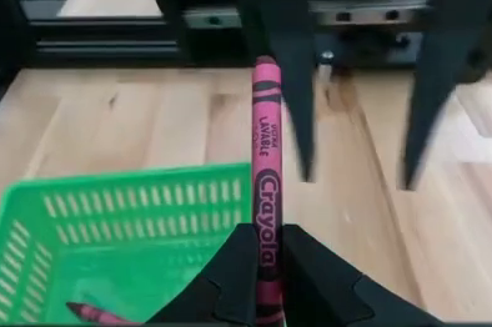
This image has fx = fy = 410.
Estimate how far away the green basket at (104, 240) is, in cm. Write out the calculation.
Actual span ≈ 7.8 cm
Edge pixels: (97, 176), (108, 309)
Span in the image = √((108 - 97)² + (309 - 176)²) = 133 px
Depth = focal length × actual span / span in the image = 410 × 7.8 / 133 = 24.0 cm
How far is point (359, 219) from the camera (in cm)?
28.1
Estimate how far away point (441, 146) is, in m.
0.33
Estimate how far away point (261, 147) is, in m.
0.11
